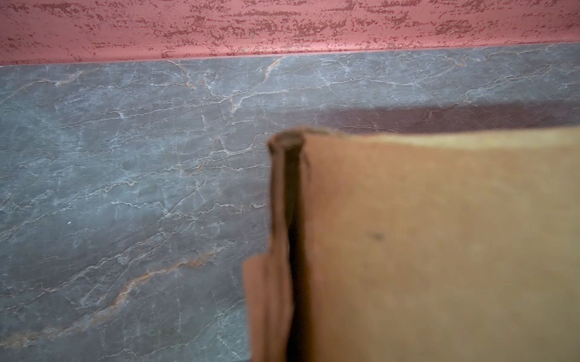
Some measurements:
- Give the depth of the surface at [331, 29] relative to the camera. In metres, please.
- About 0.288 meters.
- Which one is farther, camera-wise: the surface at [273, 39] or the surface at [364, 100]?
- The surface at [273, 39].
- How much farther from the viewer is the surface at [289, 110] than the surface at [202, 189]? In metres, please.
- About 0.040 meters.
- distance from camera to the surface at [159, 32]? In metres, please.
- About 0.287 meters.
